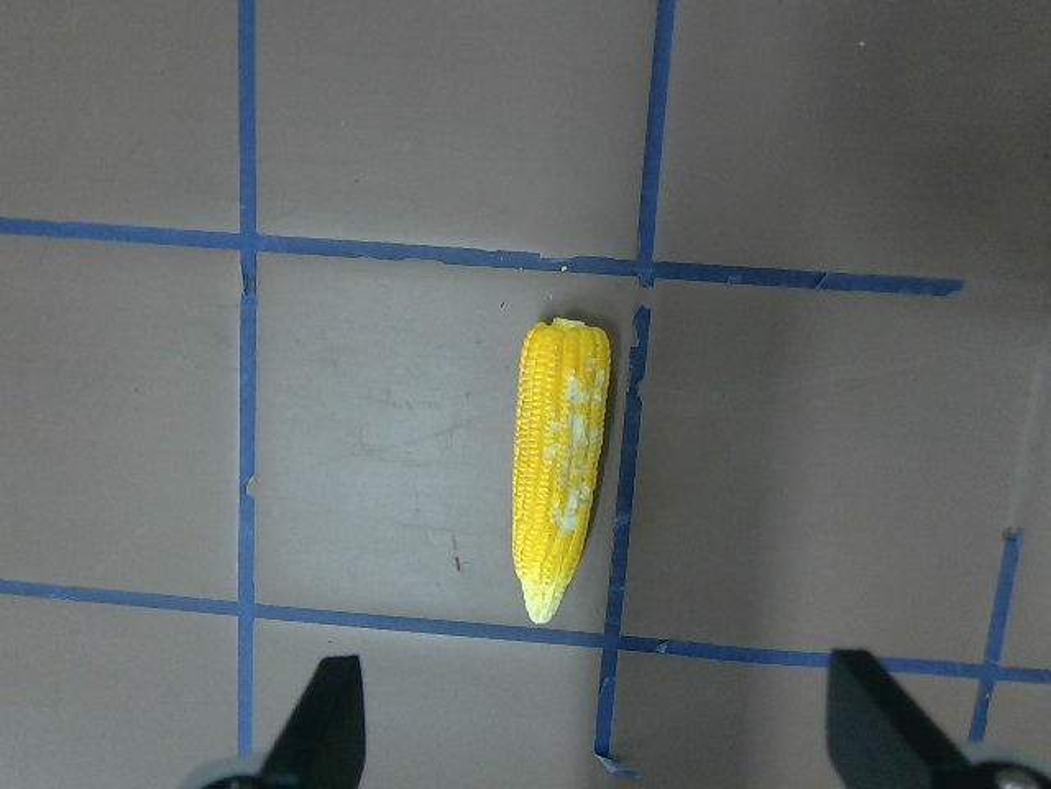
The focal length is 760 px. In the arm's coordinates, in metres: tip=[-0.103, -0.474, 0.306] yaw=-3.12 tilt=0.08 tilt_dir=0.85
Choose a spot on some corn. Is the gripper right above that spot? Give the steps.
Corn: pixel (564, 377)
Where the gripper would land: (578, 420)
Offset right in the picture ~ -0.007 m
Offset up in the picture ~ 0.024 m
Picture right, in the arm's axes = (cos(yaw), sin(yaw)) = (cos(-3.12), sin(-3.12)) = (-1.000, -0.022)
Picture up, in the arm's axes = (-sin(yaw), cos(yaw)) = (0.022, -1.000)
Move = offset right * picture right + offset up * picture up = -0.007 * (-1.000, -0.022) + 0.024 * (0.022, -1.000) = (0.008, -0.024) m
Target = tip + move = (-0.103, -0.474) + (0.008, -0.024) = (-0.095, -0.498) m
Distance to move = sqrt(0.008**2 + (-0.024)**2) = 0.025 m
Lined up (within 0.02 m)? 0.025 >= 0.02, so no
